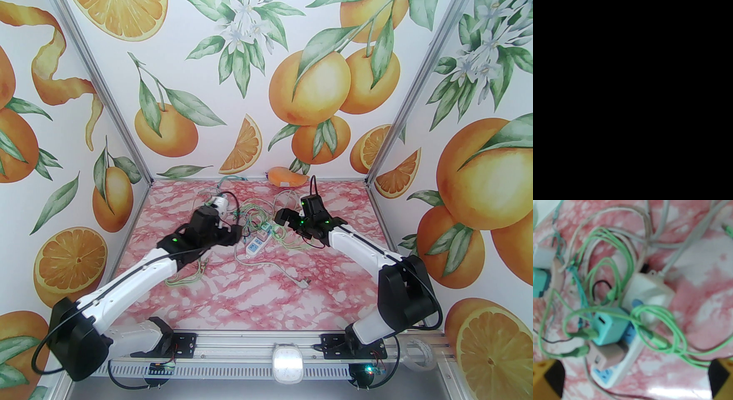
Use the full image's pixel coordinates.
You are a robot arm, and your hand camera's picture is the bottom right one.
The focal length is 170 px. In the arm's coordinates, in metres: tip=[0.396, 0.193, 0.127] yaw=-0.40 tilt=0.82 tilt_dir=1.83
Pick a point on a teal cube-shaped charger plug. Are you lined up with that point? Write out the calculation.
Teal cube-shaped charger plug: pixel (610, 326)
Spot straight below the gripper: (694, 341)
Gap right in the image ≈ -0.069 m
Gap up in the image ≈ 0.023 m
Image right, in the arm's axes = (cos(yaw), sin(yaw)) = (cos(-0.40), sin(-0.40)) = (0.921, -0.389)
Image up, in the arm's axes = (-sin(yaw), cos(yaw)) = (0.389, 0.921)
Move = gap right × image right + gap up × image up = -0.069 × (0.921, -0.389) + 0.023 × (0.389, 0.921) = (-0.055, 0.048) m
Target = tip + move = (0.396, 0.193) + (-0.055, 0.048) = (0.341, 0.241) m
Length of the move = √((-0.055)² + 0.048²) = 0.073 m
Lined up (within 0.02 m)? 0.073 ≥ 0.02, so no
